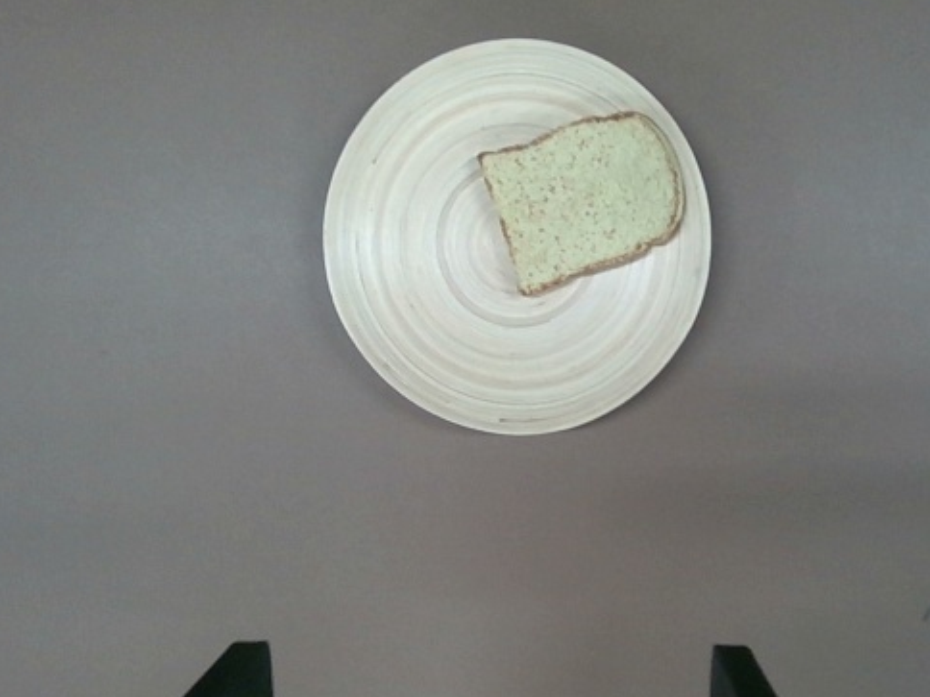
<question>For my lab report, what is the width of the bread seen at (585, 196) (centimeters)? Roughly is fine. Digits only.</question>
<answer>14</answer>
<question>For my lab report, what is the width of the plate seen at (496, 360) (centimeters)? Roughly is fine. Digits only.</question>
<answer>30</answer>
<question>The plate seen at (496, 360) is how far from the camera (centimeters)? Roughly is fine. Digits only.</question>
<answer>61</answer>
